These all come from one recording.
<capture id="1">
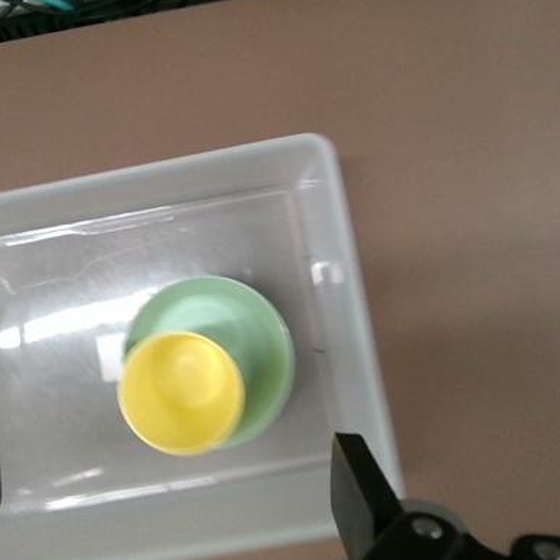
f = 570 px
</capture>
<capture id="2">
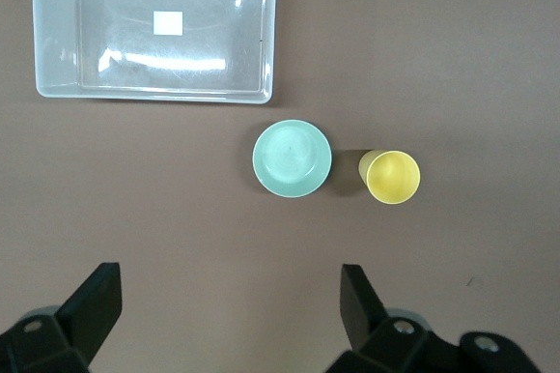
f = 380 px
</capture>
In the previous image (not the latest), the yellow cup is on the left.
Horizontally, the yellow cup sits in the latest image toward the right.
